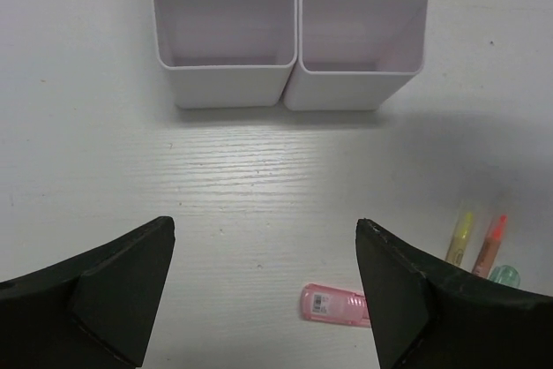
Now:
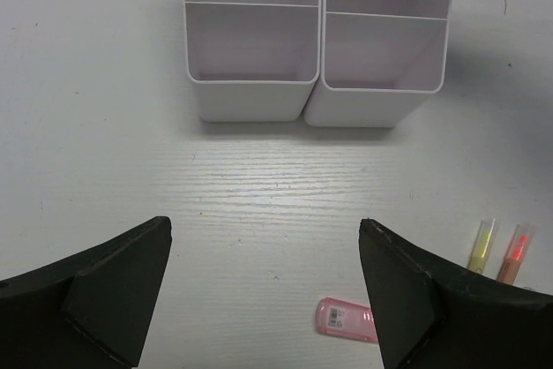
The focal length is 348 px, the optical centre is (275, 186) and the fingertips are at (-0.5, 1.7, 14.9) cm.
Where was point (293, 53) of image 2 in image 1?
[270, 34]
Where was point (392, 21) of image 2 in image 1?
[370, 0]
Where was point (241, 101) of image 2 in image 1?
[217, 87]
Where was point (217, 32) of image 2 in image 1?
[188, 14]
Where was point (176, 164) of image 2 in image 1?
[153, 154]
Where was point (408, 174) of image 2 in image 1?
[391, 157]
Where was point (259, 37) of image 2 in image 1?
[234, 18]
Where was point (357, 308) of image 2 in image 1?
[340, 294]
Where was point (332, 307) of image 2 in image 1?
[317, 293]
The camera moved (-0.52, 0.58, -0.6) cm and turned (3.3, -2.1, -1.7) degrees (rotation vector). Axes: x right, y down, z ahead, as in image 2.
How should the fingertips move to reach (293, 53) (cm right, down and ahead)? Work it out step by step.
Same point in image 1: (270, 34)
Lens distortion: small
With the camera's turn undone = (270, 34) rotated by (-3.3, 2.1, 1.7) degrees = (287, 57)
Parallax in x = 287 − 293 = -6 px, too small to triangulate
Depth by eye ≈ 28.7 cm
Right of the camera = (x − centre x) × depth / focal length = (293 − 275) × 28.7 / 348 = 1.5 cm
Down from the camera = (y − centre y) × depth / focal length = (53 − 186) × 28.7 / 348 = -11.0 cm
Offset = (right, down, depth) − fingertips = (1.5, -11.0, 28.7) − (-0.5, 1.7, 14.9) = (2.0, -12.7, 13.8) cm
Would the fingertips close on that exact spot? no
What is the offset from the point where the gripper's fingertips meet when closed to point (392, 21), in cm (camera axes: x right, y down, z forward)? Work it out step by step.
Same point in image 1: (370, 0)
Lens distortion: small
With the camera's turn undone = (370, 0) rotated by (-3.3, 2.1, 1.7) degrees = (386, 26)
Parallax in x = 386 − 392 = -6 px, too small to triangulate
Depth by eye ≈ 25.2 cm
Right of the camera ≈ 8.6 cm
Down from the camera ≈ -12.1 cm
Offset = (right, down, depth) − fingertips = (8.6, -12.1, 25.2) − (-0.5, 1.7, 14.9) = (9.1, -13.8, 10.3) cm
Would the fingertips close on that exact spot? no
